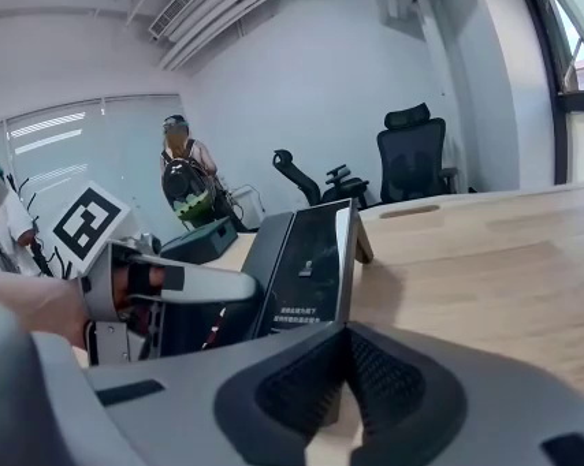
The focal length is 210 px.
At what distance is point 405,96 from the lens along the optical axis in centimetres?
149.1

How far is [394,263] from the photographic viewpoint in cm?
23.1

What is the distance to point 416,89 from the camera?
141.3 centimetres

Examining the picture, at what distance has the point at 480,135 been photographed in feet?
3.391

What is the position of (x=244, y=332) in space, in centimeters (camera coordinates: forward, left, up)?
(17.1, 4.3, -8.4)

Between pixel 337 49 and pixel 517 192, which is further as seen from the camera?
pixel 337 49

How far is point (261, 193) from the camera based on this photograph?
2773mm

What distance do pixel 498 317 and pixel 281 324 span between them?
17.5 centimetres

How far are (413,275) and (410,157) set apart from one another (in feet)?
4.134

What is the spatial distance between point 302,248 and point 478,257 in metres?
0.193

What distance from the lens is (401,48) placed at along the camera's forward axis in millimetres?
1298

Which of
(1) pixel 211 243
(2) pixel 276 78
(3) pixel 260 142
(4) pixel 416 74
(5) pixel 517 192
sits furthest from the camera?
(3) pixel 260 142

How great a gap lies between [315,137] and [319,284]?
2231mm

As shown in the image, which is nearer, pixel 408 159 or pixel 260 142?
pixel 408 159

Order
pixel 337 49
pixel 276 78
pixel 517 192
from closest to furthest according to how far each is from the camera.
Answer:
pixel 517 192 → pixel 337 49 → pixel 276 78

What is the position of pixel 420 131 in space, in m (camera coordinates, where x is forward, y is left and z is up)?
(1.086, -0.820, 0.678)

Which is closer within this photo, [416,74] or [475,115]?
[475,115]

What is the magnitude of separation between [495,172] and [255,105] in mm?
2516

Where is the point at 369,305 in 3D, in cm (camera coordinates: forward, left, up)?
(19.3, -7.6, -7.5)

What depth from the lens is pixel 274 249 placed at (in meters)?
0.213

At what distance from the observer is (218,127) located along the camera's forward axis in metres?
2.617

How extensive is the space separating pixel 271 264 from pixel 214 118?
3.036 meters

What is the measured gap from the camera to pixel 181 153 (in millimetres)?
1497
